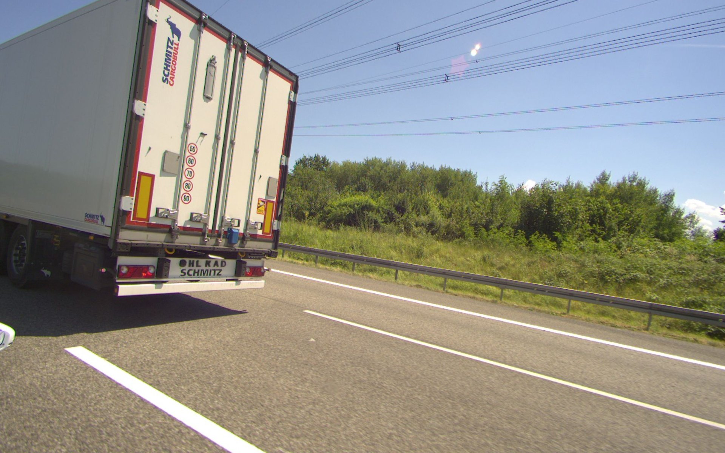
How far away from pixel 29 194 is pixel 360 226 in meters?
18.7

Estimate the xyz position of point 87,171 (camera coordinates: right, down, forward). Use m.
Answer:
(-3.39, -0.77, 4.56)

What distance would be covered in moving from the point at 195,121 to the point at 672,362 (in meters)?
8.43

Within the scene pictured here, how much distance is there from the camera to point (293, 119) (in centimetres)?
514

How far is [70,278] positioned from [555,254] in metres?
17.1

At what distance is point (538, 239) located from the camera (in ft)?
64.2

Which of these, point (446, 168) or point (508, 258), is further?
point (446, 168)

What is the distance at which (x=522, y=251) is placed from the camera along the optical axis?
693 inches

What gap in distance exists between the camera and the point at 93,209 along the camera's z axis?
449 centimetres

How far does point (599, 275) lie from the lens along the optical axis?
14542 mm

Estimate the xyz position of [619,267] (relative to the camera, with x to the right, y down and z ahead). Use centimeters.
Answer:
(1009, 115, 1473)

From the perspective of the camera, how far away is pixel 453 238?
22359 mm

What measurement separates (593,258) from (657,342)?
861cm

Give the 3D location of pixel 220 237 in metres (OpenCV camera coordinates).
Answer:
(-1.62, 0.01, 4.20)

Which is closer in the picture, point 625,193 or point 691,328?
point 691,328

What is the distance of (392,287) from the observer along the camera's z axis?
1238cm

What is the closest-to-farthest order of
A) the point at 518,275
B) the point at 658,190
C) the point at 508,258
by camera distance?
the point at 518,275 < the point at 508,258 < the point at 658,190

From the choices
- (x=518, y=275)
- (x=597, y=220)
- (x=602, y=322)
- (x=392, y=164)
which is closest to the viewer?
(x=602, y=322)

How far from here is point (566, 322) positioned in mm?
9654

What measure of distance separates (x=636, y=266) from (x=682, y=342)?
6463 mm

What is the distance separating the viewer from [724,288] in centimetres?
1263

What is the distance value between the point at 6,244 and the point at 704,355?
43.4ft

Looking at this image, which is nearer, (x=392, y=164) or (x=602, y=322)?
(x=602, y=322)
